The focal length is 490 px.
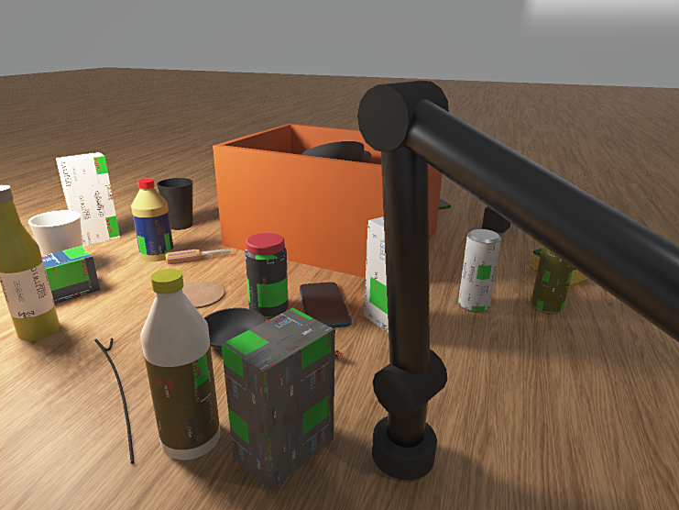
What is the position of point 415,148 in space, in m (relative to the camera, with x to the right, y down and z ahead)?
(0.059, -0.083, 0.380)

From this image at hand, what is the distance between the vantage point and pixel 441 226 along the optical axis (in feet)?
3.945

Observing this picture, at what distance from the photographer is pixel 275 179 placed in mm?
946

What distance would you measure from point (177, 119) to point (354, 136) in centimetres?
174.0

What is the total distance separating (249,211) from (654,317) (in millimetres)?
835

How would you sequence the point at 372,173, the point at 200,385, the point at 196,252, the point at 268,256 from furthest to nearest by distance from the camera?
the point at 196,252 → the point at 372,173 → the point at 268,256 → the point at 200,385

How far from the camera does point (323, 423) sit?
1.767 ft

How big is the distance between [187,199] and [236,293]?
1.185ft

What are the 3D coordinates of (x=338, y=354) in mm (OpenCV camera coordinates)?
(-2, 142, 693)

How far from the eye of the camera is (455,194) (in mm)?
1444

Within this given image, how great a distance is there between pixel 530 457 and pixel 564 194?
37.6cm

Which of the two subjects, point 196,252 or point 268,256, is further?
point 196,252

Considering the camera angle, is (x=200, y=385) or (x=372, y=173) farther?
(x=372, y=173)

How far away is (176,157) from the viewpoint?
1.814 meters

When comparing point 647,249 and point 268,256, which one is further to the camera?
point 268,256

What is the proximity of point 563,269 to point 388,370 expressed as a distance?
1.489 ft

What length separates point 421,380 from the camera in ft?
1.556

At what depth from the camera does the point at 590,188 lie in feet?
4.969

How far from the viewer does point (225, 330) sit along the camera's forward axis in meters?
0.760

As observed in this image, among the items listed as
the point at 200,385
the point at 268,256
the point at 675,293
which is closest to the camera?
the point at 675,293

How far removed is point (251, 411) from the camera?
18.70 inches

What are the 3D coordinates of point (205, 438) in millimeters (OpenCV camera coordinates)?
(-149, 204, 535)

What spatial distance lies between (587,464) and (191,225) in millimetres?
945
